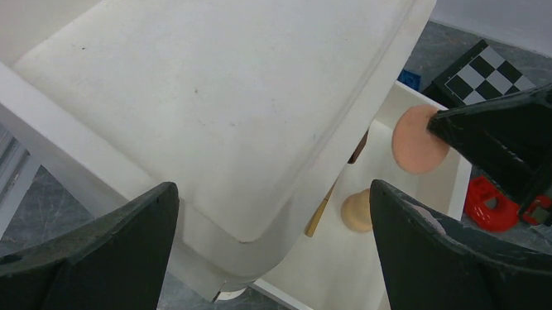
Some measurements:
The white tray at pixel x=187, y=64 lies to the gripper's left.
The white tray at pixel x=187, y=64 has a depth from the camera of 213 mm.
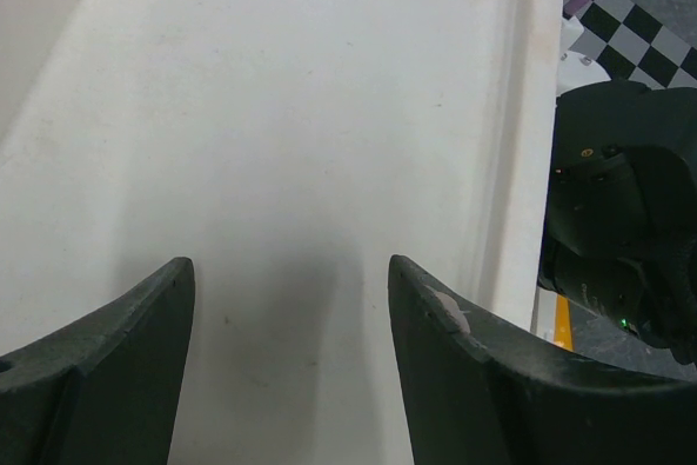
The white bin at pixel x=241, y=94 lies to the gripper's left.
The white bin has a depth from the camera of 179 mm.
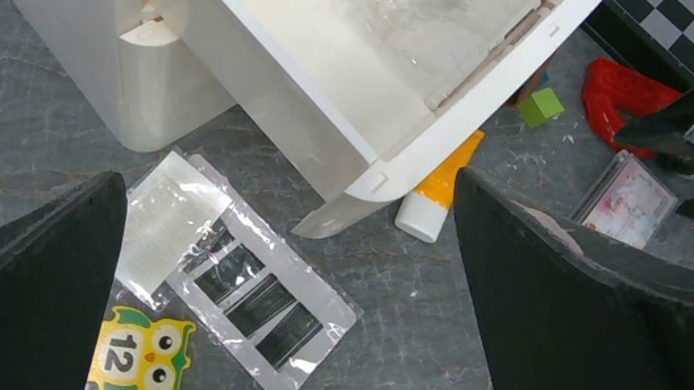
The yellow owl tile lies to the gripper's left.
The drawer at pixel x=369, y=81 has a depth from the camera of 302 mm.
